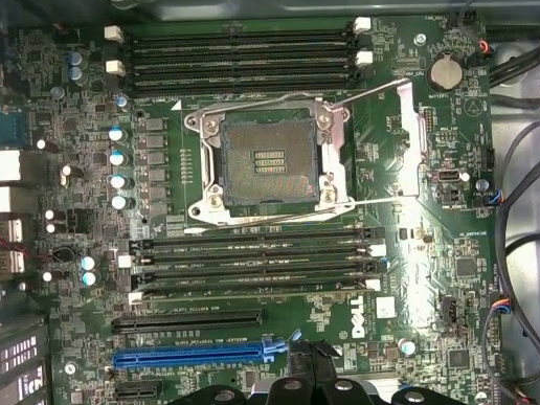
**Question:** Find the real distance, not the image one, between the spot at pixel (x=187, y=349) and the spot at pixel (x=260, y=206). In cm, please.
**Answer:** It's about 9.8cm.

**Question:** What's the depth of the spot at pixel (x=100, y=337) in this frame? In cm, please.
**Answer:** The camera is 25.5cm from the spot at pixel (x=100, y=337).

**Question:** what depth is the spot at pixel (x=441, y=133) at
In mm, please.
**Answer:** The spot at pixel (x=441, y=133) sits about 259mm away.

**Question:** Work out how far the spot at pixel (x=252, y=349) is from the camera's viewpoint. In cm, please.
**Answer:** The depth is 24.6cm.

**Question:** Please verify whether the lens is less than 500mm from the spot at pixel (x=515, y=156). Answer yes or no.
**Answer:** yes

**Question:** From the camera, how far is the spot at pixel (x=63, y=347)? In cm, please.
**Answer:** Depth: 25.5cm.

